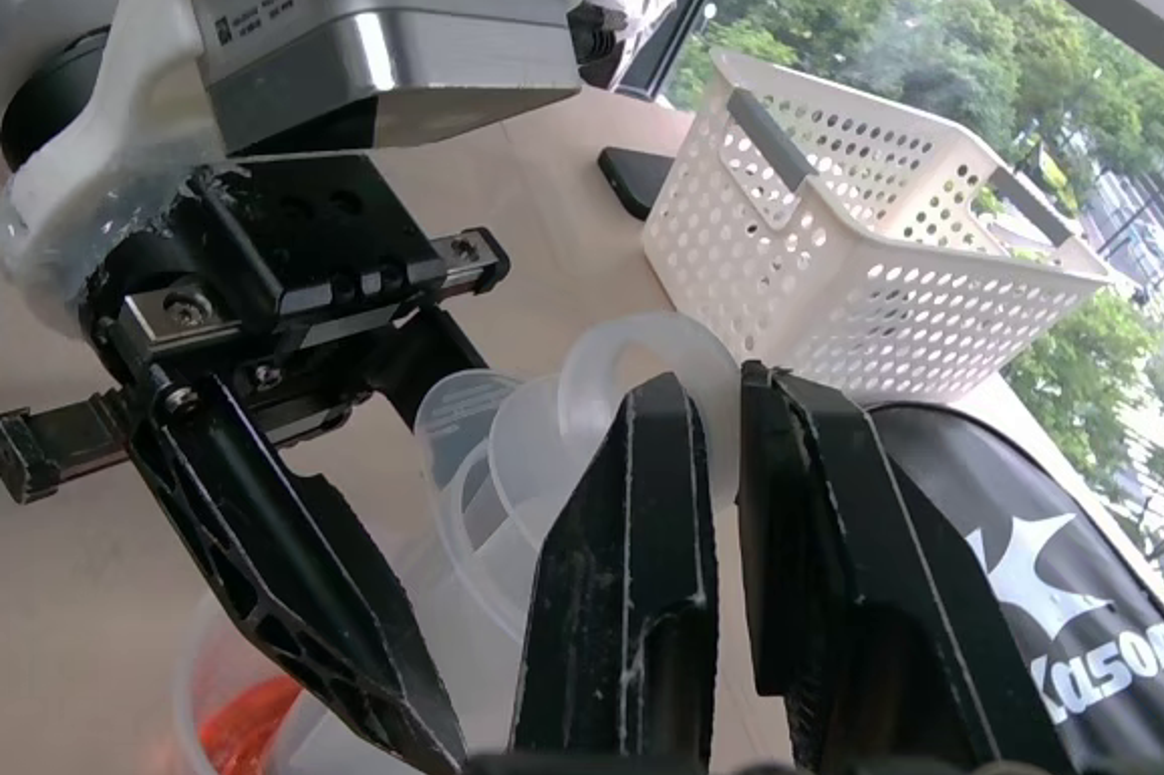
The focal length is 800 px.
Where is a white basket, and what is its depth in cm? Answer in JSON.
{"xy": [812, 228], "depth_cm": 36.9}
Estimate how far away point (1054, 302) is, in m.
0.452
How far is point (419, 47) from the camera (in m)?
0.091
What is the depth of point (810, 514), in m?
0.069
